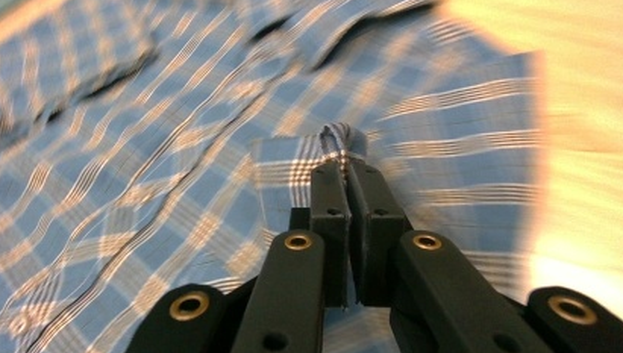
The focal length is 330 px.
Operator: In this picture, how far from the camera is the spot at [56, 324], in cm? Just the number.
Robot: 18.2
Operator: I'd like to know the distance between the spot at [23, 124] and the spot at [132, 67]. Report lengths in cm. Just the number.
Robot: 10.1
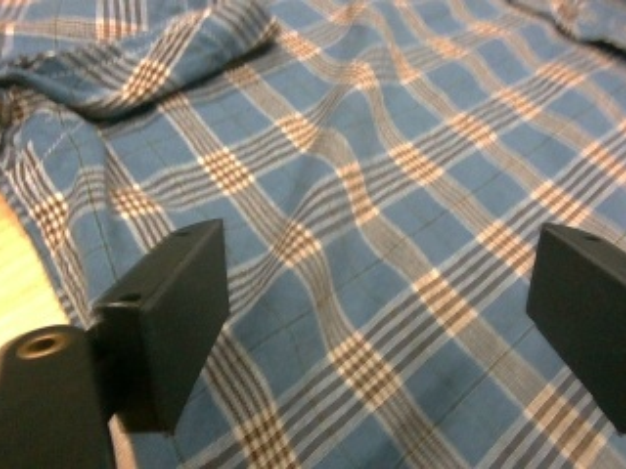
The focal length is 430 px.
Operator: In this picture, how far from the camera is the spot at [182, 157], in cm? Just the number.
Robot: 15.8
Operator: I'd like to know the distance between the spot at [231, 229] and the spot at [188, 96]. Report lengths in cm. Just the number.
Robot: 6.9
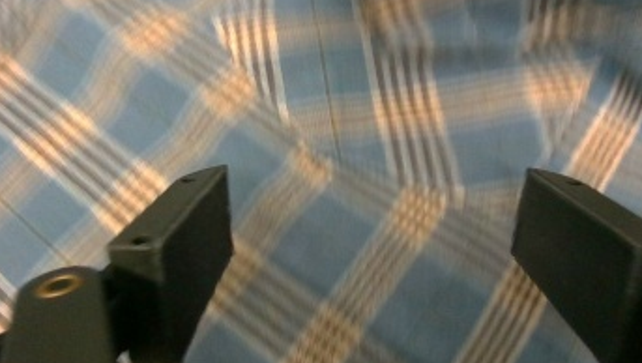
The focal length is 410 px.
Operator: In this picture, how far from the camera is the spot at [358, 300], in cm? Just the number.
Robot: 10.6
Operator: I'd like to know the distance between the spot at [440, 330] and the spot at [358, 300]. Report lengths in cm. Just the number.
Robot: 2.2
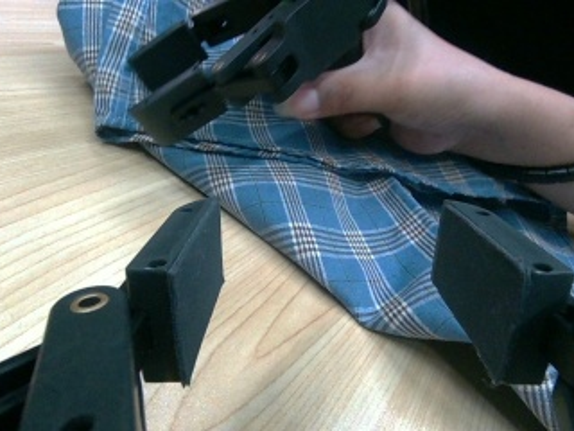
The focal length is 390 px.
Operator: In this picture, how far from the camera is the spot at [433, 164], in cm? Just the number.
Robot: 24.2
Operator: I'd like to know the distance between the spot at [433, 164] and the spot at [397, 403]. Report lengths in cm. Just the number.
Robot: 15.0
